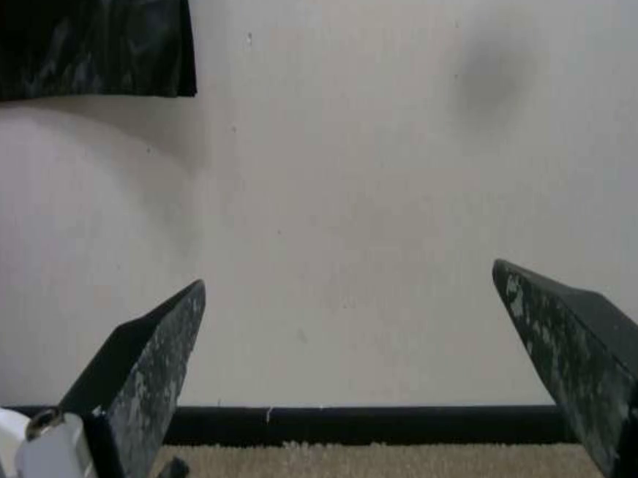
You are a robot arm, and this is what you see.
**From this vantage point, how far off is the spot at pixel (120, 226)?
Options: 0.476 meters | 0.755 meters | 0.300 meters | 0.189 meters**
0.476 meters

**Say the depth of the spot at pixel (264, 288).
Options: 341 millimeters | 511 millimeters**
511 millimeters

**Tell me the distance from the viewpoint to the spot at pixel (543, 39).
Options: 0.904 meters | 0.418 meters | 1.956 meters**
0.418 meters

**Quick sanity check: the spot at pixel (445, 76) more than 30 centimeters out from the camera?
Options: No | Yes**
Yes

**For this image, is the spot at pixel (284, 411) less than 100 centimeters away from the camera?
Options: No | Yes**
Yes

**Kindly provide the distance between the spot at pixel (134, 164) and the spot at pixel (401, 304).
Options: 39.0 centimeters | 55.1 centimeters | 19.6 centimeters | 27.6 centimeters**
39.0 centimeters

